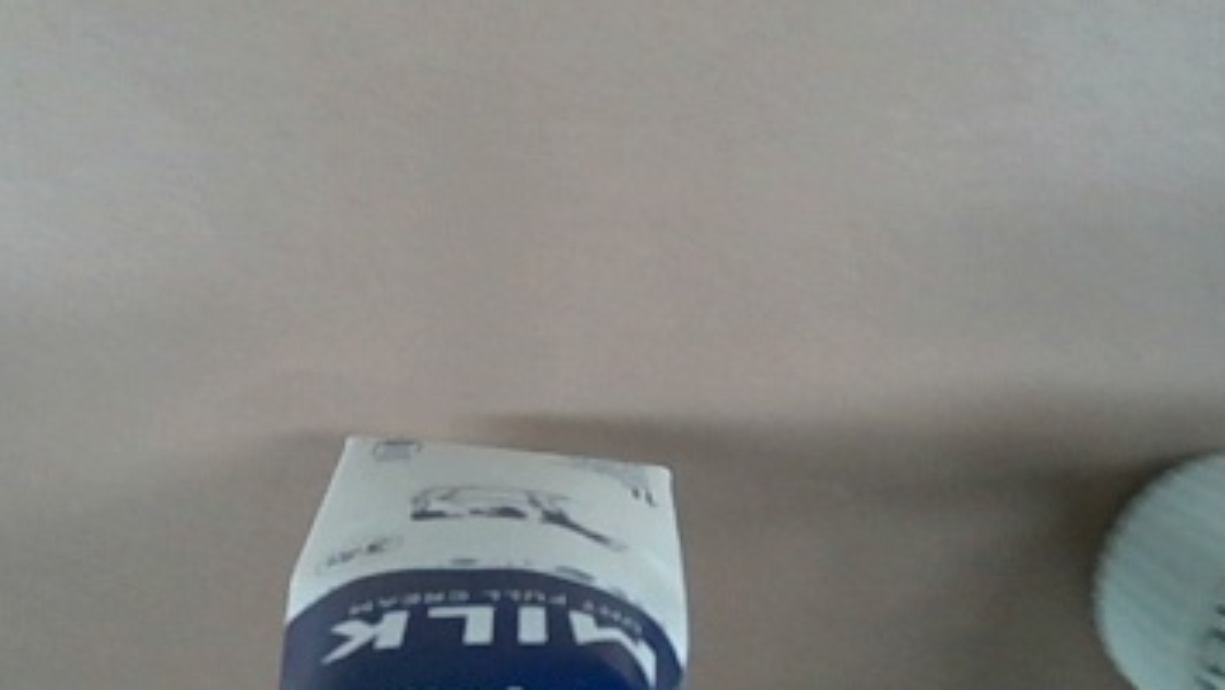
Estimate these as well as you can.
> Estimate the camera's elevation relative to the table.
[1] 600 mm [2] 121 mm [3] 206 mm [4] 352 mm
4
